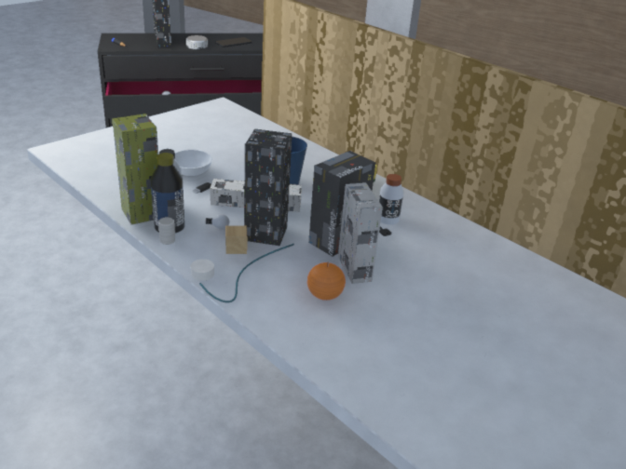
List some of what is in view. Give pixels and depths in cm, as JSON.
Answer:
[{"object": "bottle", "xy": [168, 193], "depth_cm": 123.3}, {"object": "box", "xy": [266, 185], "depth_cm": 120.5}, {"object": "bulb", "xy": [218, 221], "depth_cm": 128.8}]

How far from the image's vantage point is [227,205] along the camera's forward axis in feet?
4.532

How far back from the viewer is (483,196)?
1.540 metres

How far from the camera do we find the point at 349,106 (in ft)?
5.761

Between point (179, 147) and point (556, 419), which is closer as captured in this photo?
point (556, 419)

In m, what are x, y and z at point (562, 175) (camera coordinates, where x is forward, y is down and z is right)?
(1.380, -0.121, 0.511)

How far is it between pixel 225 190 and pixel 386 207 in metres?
0.328

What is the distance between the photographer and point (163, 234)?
123.8cm

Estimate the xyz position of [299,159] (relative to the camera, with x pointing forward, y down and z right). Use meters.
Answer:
(1.422, -0.160, -0.029)

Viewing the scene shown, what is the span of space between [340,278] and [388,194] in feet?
0.934

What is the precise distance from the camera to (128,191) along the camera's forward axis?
125.9cm

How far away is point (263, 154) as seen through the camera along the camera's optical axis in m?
1.173

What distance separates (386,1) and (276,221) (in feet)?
4.573

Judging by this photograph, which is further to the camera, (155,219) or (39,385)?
(39,385)

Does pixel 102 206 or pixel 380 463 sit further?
pixel 380 463

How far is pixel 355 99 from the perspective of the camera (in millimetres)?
1732

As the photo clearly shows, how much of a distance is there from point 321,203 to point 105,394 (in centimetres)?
99.6

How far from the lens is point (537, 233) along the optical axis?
1.470 metres
